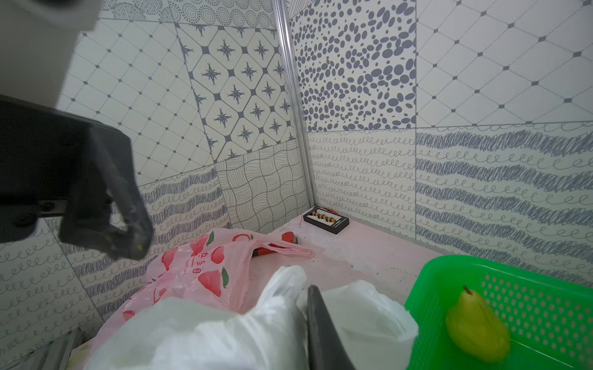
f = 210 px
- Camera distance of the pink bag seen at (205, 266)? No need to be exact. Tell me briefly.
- Along the camera's viewing axis, the pink bag seen at (205, 266) is 42 centimetres out.
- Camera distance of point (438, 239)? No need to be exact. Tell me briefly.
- Along the camera's viewing axis, point (438, 239) is 50 centimetres out.
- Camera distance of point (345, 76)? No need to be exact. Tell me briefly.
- Along the camera's viewing axis, point (345, 76) is 57 centimetres out.
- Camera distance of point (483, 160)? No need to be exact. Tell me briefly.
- Along the camera's viewing axis, point (483, 160) is 39 centimetres out.
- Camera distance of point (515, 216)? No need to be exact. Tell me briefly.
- Along the camera's viewing axis, point (515, 216) is 38 centimetres out.
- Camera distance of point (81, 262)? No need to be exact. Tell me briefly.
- Along the camera's viewing axis, point (81, 262) is 47 centimetres out.
